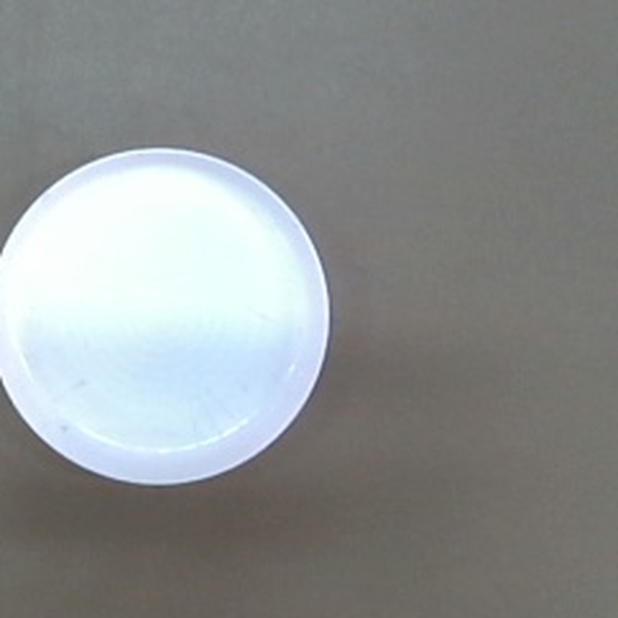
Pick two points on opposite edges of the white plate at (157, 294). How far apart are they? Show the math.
Physical size: about 18.4 cm
Edge pixels: (159, 149), (159, 483)
Apparent size = 483 - 149 = 334 px
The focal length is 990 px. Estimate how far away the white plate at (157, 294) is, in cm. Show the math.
Distance = focal length * physical size / apparent size = 990 * 18.4 / 334 = 54.5 cm
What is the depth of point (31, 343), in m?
0.547
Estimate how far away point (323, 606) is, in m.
0.584
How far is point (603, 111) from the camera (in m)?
0.538
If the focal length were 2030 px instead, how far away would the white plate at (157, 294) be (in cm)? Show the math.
Distance = focal length * physical size / apparent size = 2030 * 18.4 / 334 = 111.8 cm
